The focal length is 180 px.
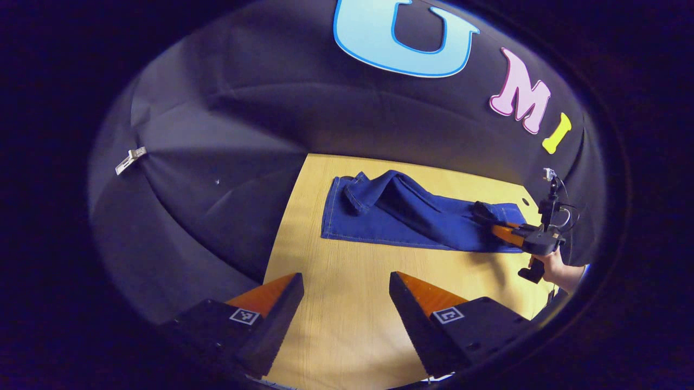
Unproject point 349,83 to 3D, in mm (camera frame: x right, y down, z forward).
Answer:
(8, -275, 288)

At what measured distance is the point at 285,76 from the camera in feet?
0.872

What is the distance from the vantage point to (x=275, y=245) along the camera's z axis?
0.319 metres

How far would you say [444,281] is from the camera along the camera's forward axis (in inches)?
10.91

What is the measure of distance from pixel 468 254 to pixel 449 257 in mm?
63

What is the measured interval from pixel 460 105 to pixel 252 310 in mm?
520

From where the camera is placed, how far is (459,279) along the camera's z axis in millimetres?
279

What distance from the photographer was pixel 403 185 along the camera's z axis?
37.2cm

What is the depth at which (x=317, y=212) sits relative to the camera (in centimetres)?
39.2

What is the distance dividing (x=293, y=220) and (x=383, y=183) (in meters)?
0.218

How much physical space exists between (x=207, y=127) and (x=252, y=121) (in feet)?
0.461

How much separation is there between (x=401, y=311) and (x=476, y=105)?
48.9cm

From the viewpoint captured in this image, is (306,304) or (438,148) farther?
(438,148)

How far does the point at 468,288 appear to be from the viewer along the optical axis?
10.14 inches

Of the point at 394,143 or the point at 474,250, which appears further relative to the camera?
the point at 394,143

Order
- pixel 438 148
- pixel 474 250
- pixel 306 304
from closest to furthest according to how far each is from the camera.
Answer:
pixel 306 304 < pixel 474 250 < pixel 438 148

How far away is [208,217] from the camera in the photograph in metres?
0.434

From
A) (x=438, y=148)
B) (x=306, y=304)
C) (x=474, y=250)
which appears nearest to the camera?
(x=306, y=304)

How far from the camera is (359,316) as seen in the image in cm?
22.8

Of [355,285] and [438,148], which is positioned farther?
[438,148]

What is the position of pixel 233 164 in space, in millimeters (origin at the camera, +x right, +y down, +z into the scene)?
(-340, -115, 434)

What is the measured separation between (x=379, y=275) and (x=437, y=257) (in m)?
0.141

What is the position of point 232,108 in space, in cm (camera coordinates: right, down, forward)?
(-30.1, -27.1, 32.4)
